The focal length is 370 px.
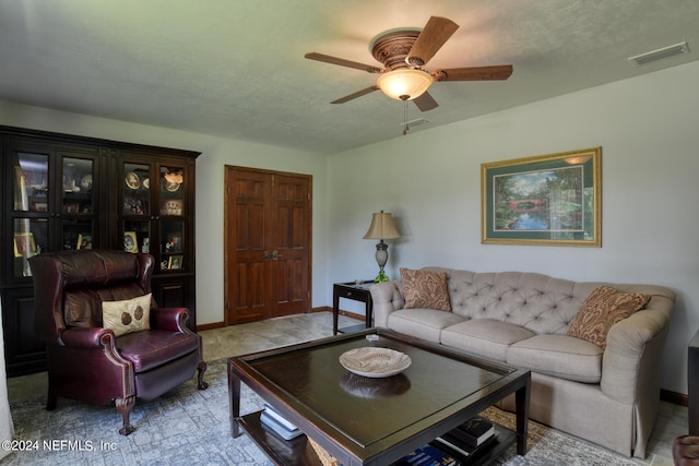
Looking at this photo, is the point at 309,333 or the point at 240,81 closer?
the point at 240,81

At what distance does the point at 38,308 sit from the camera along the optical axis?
103 inches

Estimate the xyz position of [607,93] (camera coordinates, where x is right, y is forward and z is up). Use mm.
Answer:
(2126, 3061, 1151)

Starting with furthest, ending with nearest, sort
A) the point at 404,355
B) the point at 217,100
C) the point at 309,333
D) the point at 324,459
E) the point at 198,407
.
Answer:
the point at 309,333 → the point at 217,100 → the point at 198,407 → the point at 404,355 → the point at 324,459

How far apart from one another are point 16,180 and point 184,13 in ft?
8.07

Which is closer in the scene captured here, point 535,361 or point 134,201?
point 535,361

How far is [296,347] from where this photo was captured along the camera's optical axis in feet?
7.92

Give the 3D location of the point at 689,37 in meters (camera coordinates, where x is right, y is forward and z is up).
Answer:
(2.12, 2.32, 1.22)

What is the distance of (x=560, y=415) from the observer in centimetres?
233

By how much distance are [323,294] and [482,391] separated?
428cm

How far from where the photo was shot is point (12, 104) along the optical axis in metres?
3.55

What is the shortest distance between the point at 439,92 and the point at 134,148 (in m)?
3.05

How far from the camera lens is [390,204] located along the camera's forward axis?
16.2 feet

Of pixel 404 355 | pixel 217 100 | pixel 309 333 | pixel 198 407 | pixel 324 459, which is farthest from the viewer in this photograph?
pixel 309 333

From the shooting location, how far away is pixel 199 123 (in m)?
4.21

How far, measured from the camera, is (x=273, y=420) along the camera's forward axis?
201 centimetres

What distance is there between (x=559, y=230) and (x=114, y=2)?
3.62m

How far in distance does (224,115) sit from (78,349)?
2492 mm

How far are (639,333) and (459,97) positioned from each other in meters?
2.30

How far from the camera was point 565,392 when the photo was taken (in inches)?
91.4

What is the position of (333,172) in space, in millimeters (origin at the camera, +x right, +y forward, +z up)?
(-251, 5891, 952)

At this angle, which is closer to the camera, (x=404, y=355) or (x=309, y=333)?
(x=404, y=355)

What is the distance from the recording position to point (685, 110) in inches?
107
